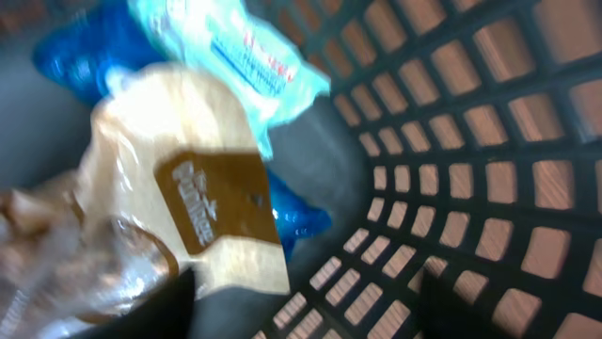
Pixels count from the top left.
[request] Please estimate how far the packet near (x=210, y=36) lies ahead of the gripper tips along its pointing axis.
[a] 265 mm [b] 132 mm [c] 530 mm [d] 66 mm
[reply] [b] 132 mm
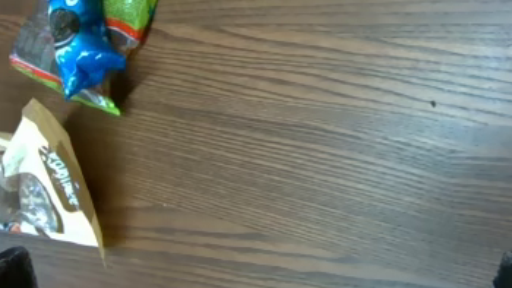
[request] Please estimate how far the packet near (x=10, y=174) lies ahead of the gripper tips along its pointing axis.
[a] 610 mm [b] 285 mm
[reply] [b] 285 mm
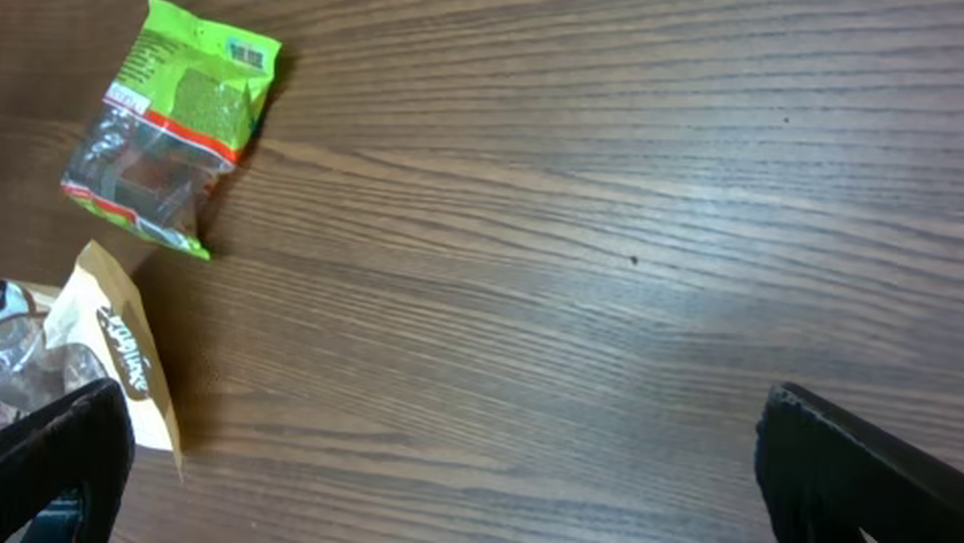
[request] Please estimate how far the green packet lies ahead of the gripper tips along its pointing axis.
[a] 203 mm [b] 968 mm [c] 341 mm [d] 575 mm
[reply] [c] 341 mm
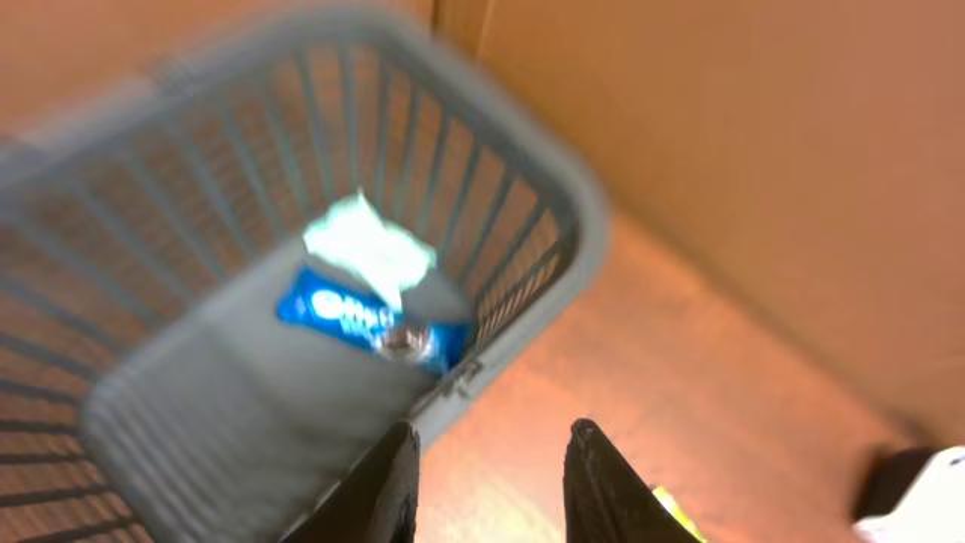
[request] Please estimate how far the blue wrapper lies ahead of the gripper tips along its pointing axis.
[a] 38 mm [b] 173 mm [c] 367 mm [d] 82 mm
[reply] [c] 367 mm
